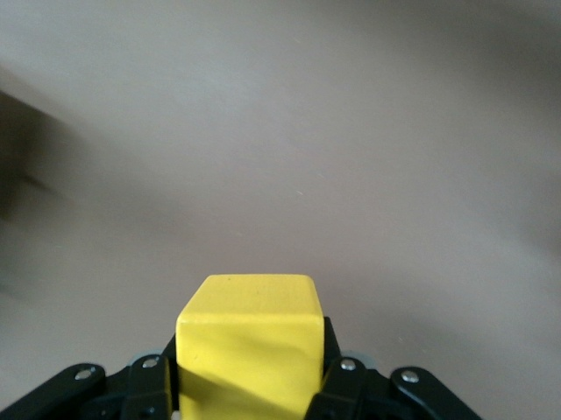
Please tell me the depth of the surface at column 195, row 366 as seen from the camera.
4.5 inches.
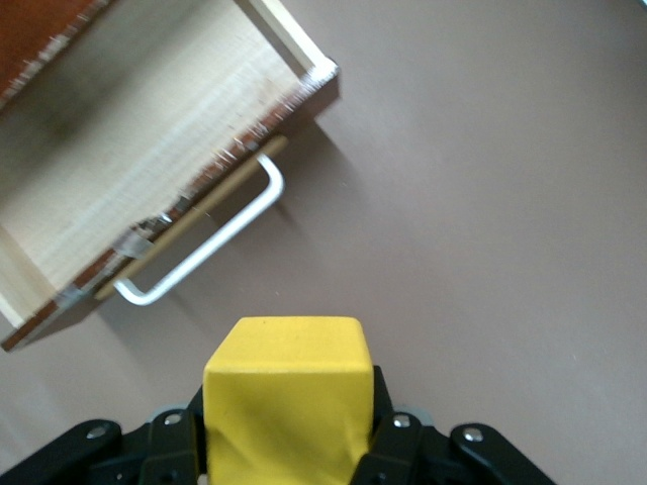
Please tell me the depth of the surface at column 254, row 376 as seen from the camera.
4.3 inches.
